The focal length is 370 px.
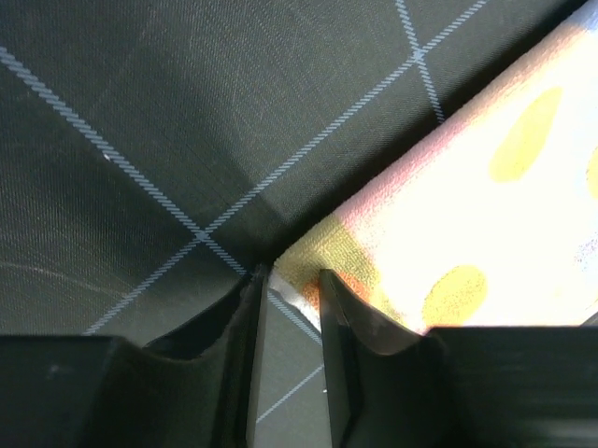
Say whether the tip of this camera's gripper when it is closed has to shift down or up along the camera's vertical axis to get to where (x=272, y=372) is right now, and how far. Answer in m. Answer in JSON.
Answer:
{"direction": "down", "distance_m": 0.056}

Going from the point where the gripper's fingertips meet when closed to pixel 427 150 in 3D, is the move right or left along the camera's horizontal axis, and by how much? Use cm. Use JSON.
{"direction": "right", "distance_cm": 5.5}

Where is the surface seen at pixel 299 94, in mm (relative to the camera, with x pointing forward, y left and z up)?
(124, 0, 44)

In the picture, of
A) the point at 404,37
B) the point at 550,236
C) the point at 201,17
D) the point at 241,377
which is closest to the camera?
the point at 241,377

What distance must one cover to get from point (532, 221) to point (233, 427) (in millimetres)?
195

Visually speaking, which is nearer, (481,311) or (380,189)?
(380,189)

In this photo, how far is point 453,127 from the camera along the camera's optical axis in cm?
14.7

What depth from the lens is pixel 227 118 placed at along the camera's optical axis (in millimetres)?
118

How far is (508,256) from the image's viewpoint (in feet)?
0.677

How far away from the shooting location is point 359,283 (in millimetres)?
164

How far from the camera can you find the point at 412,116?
147 millimetres

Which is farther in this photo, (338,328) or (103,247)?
(103,247)

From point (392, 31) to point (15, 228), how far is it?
0.137m

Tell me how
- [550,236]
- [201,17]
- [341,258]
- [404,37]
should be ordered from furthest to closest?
[550,236] → [341,258] → [404,37] → [201,17]

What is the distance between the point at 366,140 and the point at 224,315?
88 millimetres

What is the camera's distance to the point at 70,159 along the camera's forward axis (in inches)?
4.16

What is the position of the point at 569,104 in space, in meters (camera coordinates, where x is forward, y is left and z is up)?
(0.164, -0.122, 0.055)

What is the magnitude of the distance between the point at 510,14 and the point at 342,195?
0.097 m

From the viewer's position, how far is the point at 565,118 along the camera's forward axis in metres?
0.168

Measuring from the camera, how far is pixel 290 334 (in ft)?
0.581

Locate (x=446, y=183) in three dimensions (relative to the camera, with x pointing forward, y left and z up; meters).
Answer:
(0.157, -0.063, 0.018)

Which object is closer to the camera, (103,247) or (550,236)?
(103,247)

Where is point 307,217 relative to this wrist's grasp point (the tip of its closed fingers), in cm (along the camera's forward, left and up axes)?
(0.0, -0.7, 2.1)

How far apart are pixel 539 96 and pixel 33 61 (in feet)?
0.581

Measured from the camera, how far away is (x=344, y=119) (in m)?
0.135

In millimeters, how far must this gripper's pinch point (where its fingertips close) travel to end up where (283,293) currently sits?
11

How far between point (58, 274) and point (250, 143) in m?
0.077
